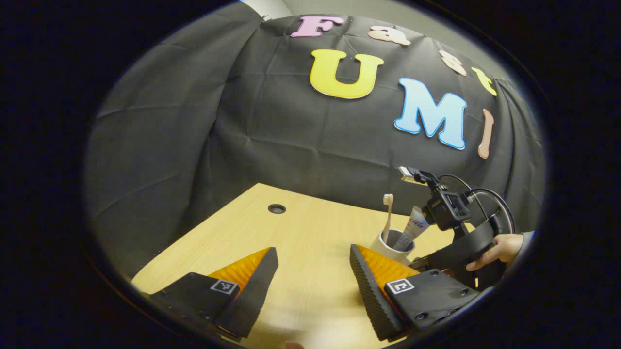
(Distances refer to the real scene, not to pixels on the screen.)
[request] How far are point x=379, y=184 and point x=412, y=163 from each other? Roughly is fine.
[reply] 22 cm
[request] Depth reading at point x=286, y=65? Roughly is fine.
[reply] 64 cm
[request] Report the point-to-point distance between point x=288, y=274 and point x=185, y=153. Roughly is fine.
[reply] 90 cm
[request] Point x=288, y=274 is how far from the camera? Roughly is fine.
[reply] 27 cm
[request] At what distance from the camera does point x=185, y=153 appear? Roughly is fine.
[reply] 67 cm
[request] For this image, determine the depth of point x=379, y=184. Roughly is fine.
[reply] 72 cm
